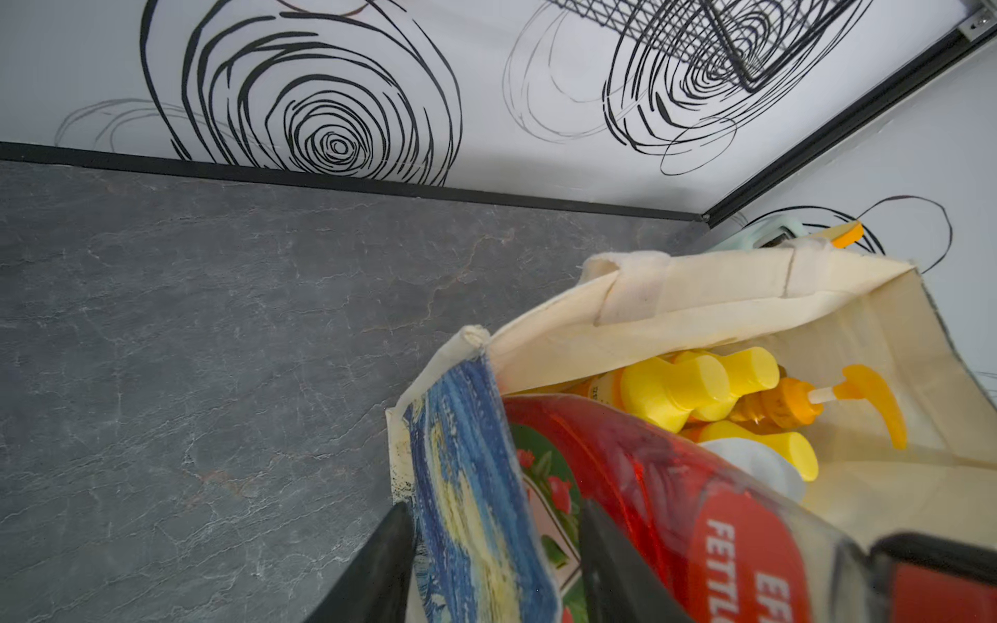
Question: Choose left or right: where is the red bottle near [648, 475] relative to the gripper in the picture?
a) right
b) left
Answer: a)

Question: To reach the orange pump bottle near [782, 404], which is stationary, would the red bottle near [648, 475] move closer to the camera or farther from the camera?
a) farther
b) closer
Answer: a)

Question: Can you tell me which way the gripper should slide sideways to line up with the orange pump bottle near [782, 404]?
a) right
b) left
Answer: a)

